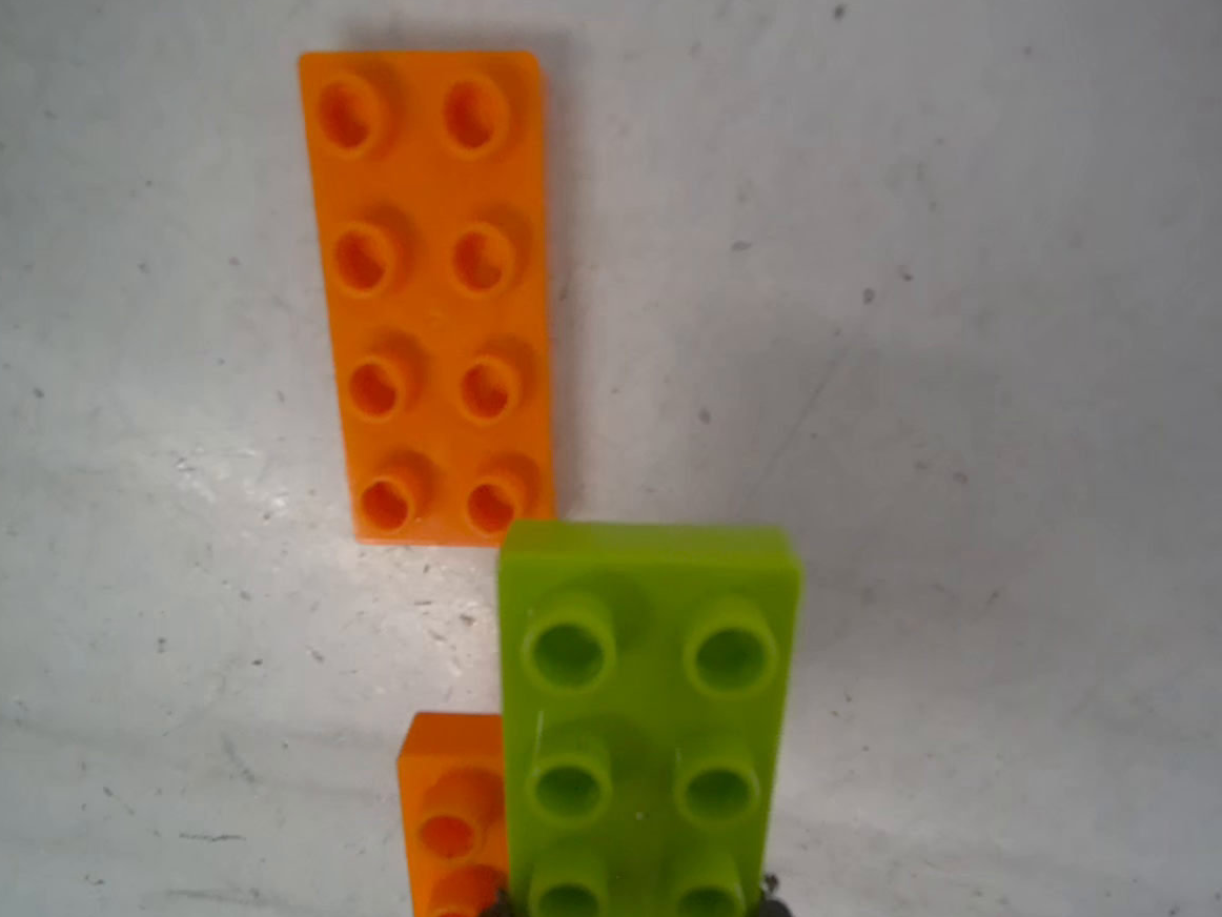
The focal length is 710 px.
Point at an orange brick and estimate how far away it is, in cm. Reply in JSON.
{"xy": [423, 124], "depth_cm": 9.4}
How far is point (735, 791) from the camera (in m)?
0.082
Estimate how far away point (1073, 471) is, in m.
0.116
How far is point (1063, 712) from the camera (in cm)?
13.0
